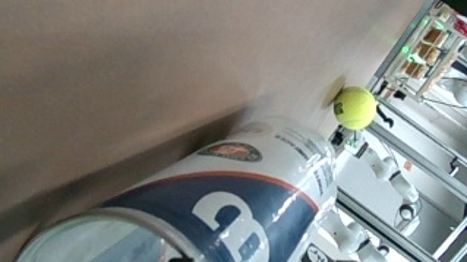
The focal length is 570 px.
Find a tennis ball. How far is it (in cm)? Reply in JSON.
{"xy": [356, 104], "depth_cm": 88.0}
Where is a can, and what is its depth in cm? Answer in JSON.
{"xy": [239, 207], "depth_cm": 18.8}
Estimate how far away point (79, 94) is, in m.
0.138
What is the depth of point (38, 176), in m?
0.146
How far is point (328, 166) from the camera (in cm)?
27.1
